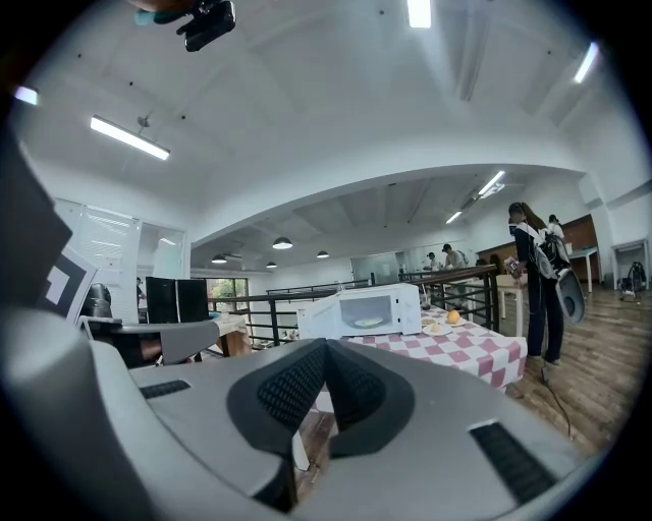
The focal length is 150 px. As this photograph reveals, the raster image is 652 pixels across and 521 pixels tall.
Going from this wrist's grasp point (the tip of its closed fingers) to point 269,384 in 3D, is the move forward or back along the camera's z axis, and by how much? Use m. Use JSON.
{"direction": "back", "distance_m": 0.050}

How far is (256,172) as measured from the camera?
2103mm

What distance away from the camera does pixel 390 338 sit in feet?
2.30

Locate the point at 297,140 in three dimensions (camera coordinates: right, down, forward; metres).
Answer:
(-0.388, -1.703, 1.857)

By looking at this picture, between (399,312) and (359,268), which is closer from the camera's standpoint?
(399,312)

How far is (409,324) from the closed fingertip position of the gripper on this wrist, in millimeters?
762

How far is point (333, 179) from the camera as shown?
1710mm

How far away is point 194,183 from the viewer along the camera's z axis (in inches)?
96.55

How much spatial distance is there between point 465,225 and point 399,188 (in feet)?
9.58

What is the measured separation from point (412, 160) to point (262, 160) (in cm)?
211.8

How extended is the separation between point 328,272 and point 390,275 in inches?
78.97

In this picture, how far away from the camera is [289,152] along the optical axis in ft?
6.26

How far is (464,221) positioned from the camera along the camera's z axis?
3883mm

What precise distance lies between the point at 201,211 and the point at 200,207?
12.6 cm

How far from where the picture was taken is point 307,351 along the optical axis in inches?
3.41

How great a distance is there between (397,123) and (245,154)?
2379 mm

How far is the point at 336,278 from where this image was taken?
4.97m

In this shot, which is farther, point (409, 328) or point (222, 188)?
point (222, 188)

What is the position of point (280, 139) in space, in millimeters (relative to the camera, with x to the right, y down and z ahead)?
(-672, -1818, 1928)

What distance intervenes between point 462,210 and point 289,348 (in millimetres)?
5879

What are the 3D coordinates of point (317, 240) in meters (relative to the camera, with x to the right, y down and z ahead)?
(-0.271, -0.664, 5.260)

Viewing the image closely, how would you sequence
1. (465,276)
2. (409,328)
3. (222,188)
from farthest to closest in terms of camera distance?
(222,188) > (465,276) > (409,328)

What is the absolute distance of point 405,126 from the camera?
56.99 inches

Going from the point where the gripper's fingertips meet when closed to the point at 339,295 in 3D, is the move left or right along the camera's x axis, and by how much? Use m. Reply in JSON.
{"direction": "right", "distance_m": 0.087}

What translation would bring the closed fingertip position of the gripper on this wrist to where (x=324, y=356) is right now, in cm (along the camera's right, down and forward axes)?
(0.6, 1.6, -0.7)

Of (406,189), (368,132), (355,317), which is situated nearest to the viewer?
(355,317)

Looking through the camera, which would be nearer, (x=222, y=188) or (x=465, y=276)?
(x=465, y=276)
